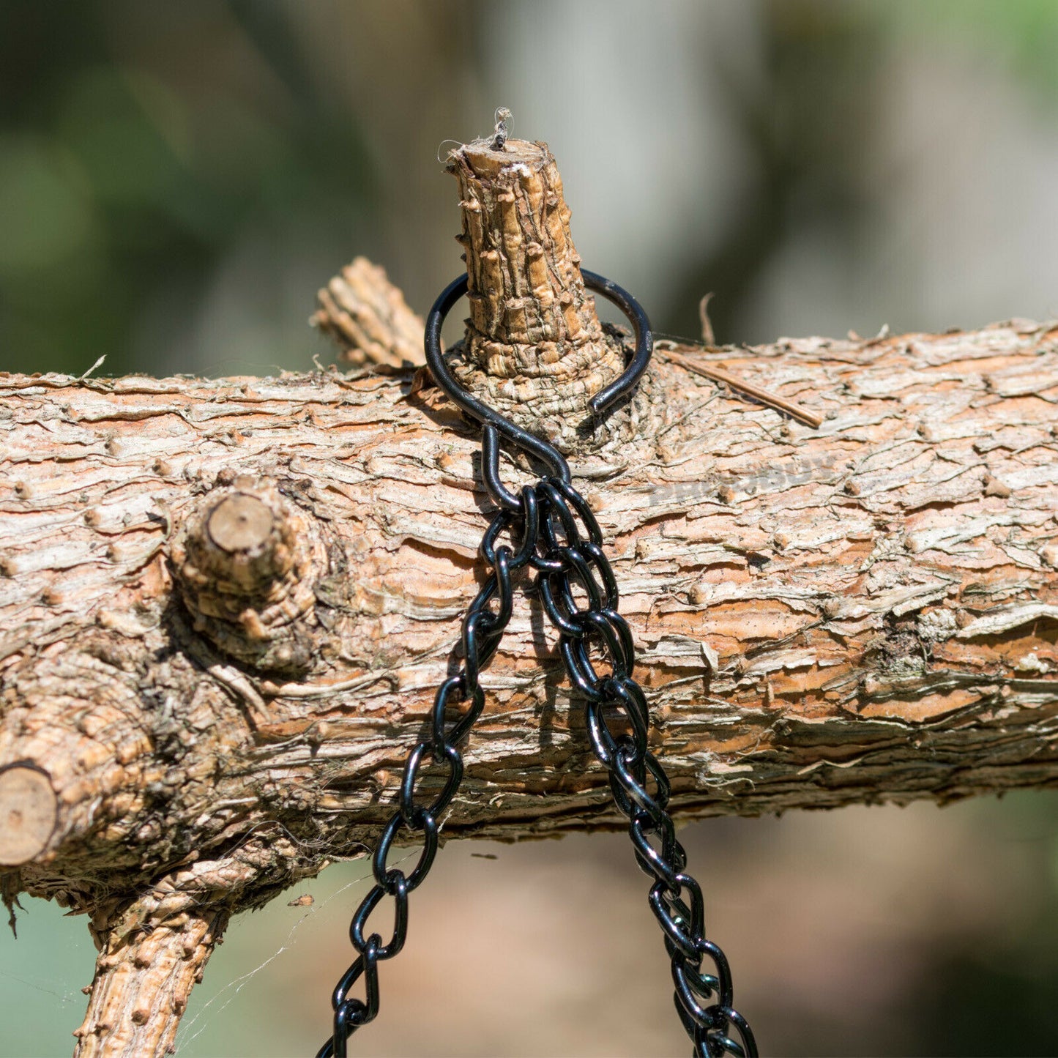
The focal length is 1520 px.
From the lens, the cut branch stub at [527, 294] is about 25.3 centimeters away.
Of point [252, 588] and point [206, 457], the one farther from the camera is point [206, 457].
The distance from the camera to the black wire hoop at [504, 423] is 24.7 centimeters.
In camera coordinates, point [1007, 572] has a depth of 26.1 centimeters.
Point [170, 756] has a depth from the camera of 22.8 centimeters.
